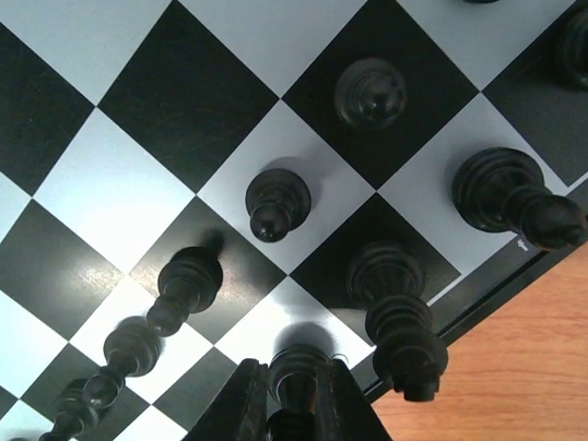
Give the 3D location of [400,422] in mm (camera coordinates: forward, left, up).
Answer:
(147, -37, -71)

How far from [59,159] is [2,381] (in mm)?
79

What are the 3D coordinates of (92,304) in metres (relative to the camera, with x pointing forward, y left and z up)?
(0.121, 0.058, -0.024)

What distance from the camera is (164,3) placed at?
0.312ft

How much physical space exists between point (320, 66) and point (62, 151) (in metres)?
0.07

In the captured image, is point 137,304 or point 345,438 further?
point 137,304

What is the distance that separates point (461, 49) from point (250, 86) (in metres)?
0.05

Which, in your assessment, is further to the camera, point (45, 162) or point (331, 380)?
point (45, 162)

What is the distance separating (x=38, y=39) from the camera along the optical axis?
100 mm

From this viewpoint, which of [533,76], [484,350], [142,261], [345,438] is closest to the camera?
[345,438]

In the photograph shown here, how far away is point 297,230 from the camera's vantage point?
0.358 feet

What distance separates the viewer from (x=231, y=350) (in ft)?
0.40

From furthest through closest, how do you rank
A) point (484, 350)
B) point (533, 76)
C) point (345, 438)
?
point (484, 350), point (533, 76), point (345, 438)

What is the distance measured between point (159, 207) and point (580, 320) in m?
0.13

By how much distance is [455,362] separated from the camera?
0.453 feet

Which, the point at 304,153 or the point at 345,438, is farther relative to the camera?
the point at 304,153

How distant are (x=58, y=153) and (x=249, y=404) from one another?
0.263 ft

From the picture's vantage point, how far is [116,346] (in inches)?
4.57

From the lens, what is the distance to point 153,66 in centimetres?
9.9

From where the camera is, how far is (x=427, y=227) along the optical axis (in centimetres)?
10.7

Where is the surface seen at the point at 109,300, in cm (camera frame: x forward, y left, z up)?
(12.0, 5.2, -2.3)

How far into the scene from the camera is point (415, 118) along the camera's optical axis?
0.10 m

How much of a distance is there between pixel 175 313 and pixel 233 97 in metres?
0.05
